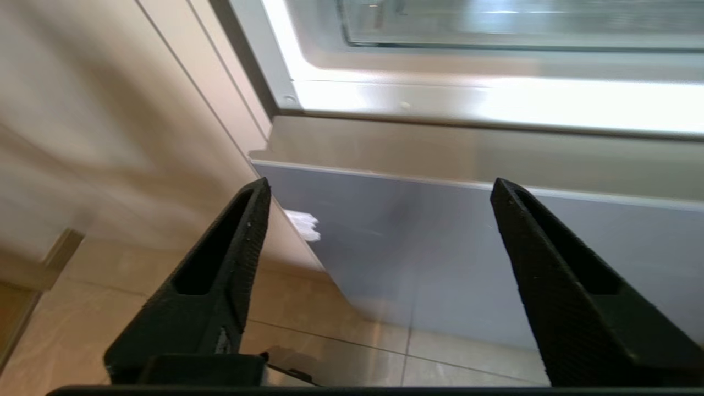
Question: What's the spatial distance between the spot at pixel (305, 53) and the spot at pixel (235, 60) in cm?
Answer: about 8.4cm

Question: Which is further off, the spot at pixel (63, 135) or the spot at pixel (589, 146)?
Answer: the spot at pixel (63, 135)

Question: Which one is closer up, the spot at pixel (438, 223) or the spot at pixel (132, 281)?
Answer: the spot at pixel (438, 223)

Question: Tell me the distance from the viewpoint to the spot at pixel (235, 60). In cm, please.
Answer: about 33.7cm

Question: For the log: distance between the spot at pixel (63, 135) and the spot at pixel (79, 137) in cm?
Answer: about 2.4cm

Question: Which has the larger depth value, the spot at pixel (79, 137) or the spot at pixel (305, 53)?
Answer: the spot at pixel (79, 137)

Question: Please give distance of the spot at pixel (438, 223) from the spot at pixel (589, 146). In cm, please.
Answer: about 14.3cm

